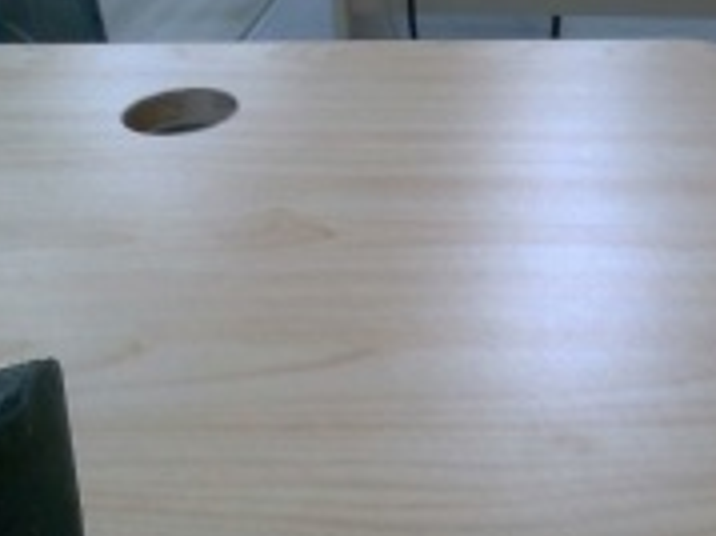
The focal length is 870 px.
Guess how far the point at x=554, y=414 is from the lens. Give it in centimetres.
21.5 cm
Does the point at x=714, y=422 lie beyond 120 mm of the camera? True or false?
True
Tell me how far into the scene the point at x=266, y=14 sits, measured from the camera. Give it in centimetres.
263.0 cm
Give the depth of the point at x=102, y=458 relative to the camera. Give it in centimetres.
21.4 cm
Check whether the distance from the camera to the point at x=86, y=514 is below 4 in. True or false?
False
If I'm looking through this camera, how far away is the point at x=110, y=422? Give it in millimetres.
225 mm
